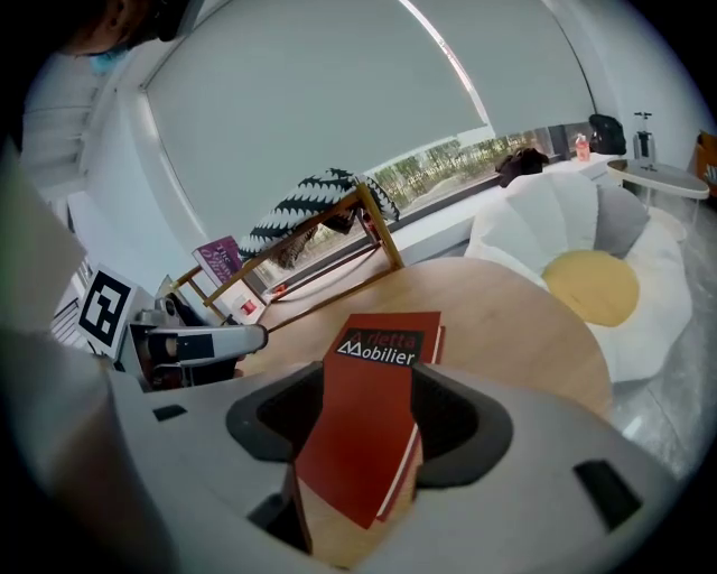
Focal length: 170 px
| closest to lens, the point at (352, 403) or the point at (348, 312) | the point at (352, 403) |
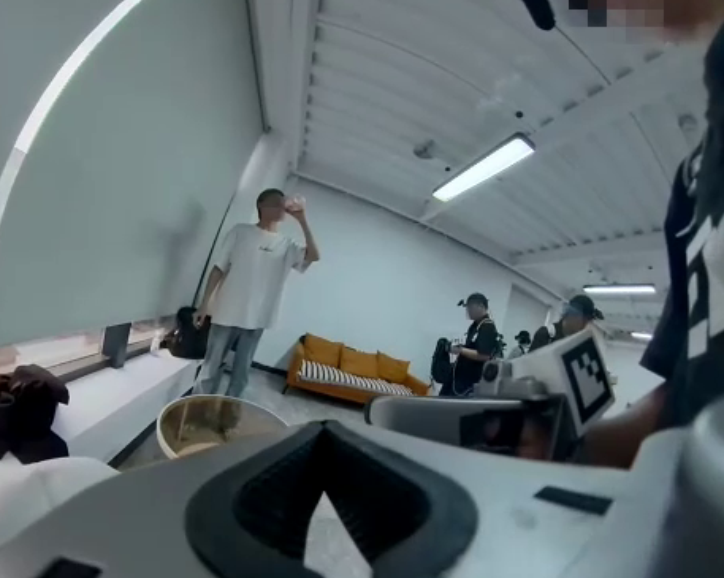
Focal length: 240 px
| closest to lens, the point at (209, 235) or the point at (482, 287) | the point at (209, 235) |
